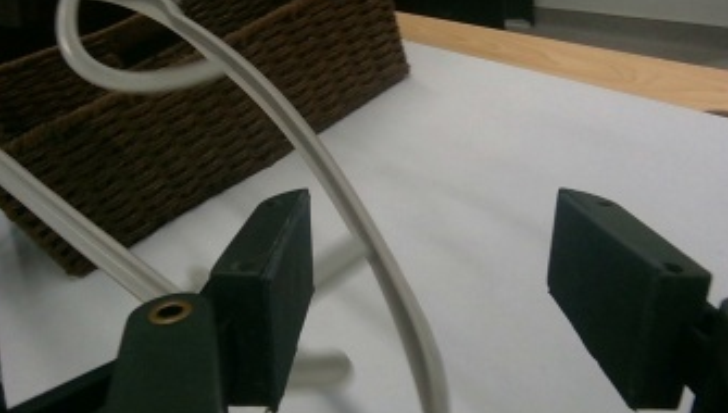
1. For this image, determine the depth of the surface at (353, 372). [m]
0.270 m
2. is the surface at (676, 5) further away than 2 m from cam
nope
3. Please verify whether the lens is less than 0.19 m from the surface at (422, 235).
nope
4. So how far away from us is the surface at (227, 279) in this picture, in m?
0.073 m
